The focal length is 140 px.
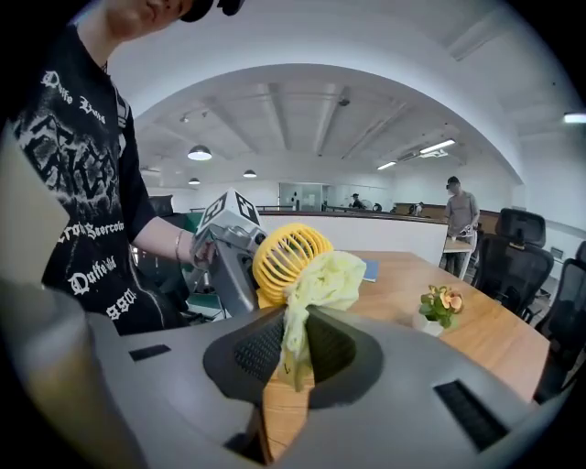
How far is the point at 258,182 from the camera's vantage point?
561.8cm

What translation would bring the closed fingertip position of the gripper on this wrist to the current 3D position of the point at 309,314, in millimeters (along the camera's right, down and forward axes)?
(16, 3, -12)

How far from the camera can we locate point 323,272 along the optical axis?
11.7cm

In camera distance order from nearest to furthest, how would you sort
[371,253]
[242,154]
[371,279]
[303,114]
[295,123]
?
[371,279]
[371,253]
[303,114]
[295,123]
[242,154]

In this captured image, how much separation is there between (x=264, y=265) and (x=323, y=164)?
6178 millimetres

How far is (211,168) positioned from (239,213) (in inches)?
270.23

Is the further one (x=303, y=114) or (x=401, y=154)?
(x=401, y=154)

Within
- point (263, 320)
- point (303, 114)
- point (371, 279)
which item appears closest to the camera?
point (263, 320)

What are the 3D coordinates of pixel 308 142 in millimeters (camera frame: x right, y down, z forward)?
(478, -3902, 4963)

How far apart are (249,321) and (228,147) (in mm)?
6497

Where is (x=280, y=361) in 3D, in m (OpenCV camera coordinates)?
(-0.013, 0.099, 0.090)

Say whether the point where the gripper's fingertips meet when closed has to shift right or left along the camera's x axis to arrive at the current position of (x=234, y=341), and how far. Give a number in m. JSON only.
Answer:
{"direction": "left", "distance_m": 0.022}

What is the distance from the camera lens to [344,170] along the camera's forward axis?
5.313m

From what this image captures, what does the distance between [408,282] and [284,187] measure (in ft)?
19.050

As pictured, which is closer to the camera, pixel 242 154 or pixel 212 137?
pixel 212 137

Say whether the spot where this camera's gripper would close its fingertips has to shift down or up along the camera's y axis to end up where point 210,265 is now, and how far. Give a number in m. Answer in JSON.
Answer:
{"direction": "up", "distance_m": 0.022}

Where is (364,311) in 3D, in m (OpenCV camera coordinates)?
(0.197, 0.211, 0.348)

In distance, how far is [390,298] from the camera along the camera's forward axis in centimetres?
39.7

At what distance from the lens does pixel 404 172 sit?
14.537 ft

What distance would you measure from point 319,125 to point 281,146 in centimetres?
192.1

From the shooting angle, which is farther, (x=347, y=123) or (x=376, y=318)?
(x=347, y=123)

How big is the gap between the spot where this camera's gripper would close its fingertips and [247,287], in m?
0.041

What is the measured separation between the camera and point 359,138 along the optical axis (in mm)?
3942

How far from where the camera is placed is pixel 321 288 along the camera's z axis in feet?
0.357

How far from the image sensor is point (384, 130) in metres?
3.036

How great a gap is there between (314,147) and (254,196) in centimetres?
329.5

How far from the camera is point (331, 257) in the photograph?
12.2 centimetres
